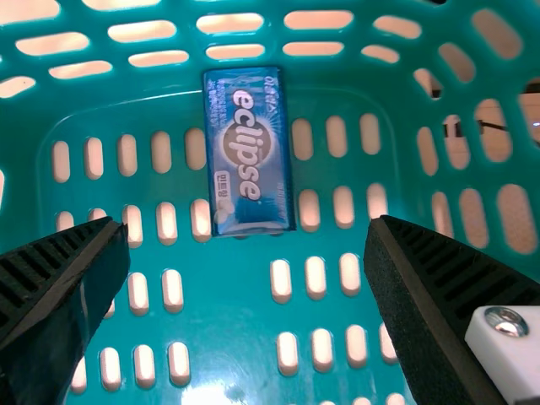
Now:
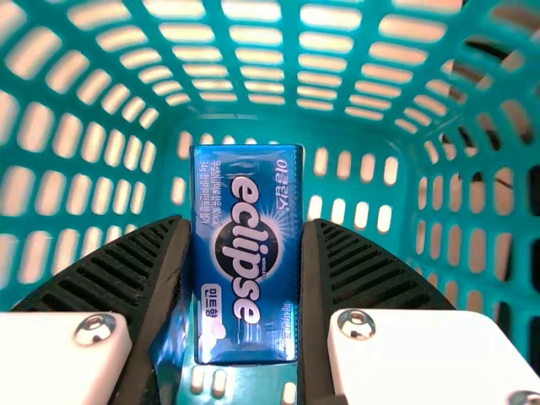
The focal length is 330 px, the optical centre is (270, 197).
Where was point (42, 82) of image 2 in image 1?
out of view
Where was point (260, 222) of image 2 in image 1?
moved
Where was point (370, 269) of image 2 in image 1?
on the gripper
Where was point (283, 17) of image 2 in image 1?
out of view
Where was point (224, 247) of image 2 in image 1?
moved
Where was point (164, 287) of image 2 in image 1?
on the gripper
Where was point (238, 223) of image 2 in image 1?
moved
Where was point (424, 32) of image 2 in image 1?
out of view
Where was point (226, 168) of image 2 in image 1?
moved
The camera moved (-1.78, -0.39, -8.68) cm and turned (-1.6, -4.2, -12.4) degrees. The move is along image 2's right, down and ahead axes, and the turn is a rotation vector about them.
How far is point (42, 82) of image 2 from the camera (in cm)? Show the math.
In image 1: out of view, so can't triangulate
Depth by eye ≈ 15.3 cm
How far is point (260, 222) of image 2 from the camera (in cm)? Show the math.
In image 1: it moved, so can't triangulate
Depth by eye ≈ 11.1 cm
